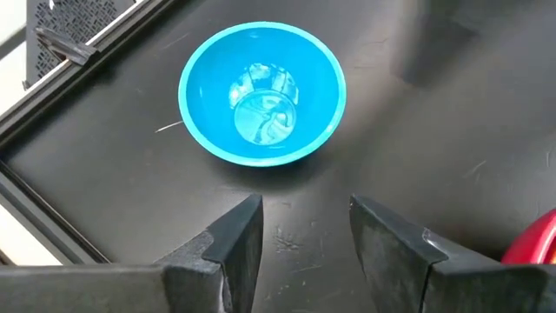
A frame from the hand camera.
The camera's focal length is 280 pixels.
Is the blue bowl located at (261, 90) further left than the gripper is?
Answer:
Yes
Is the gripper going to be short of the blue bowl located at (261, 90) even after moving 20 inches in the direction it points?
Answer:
No
